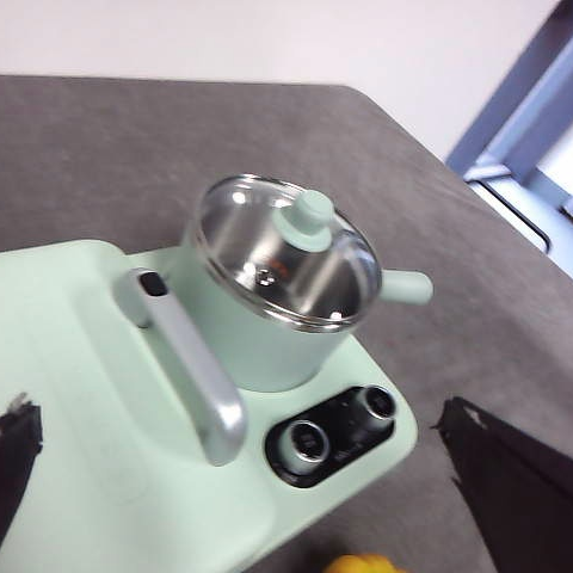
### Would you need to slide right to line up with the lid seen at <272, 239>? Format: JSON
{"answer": true}

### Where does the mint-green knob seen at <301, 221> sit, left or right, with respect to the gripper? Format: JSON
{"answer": "right"}

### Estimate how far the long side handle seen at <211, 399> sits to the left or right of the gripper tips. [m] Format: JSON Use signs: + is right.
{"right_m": -0.019}

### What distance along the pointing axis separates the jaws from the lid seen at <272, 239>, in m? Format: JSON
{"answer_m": 0.285}

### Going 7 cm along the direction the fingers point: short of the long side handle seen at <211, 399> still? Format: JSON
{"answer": true}

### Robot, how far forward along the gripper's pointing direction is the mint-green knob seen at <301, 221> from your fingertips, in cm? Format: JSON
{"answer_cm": 27.7}

